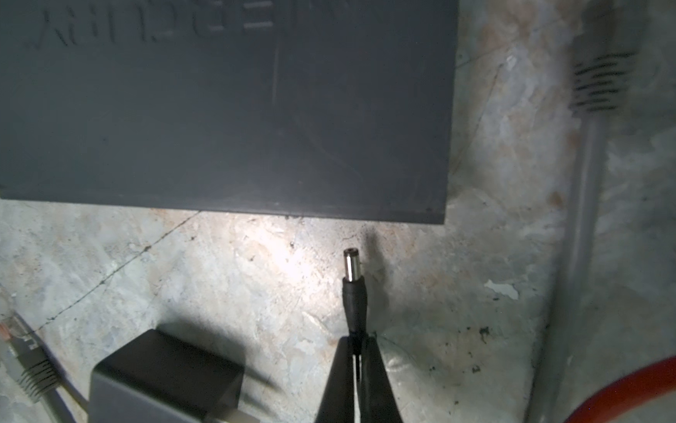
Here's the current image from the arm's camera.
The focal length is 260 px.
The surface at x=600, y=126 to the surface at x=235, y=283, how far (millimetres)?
About 139 mm, straight-line.
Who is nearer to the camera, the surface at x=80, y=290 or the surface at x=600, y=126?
I'd say the surface at x=600, y=126.
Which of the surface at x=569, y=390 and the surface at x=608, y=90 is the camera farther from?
The surface at x=569, y=390 is further away.
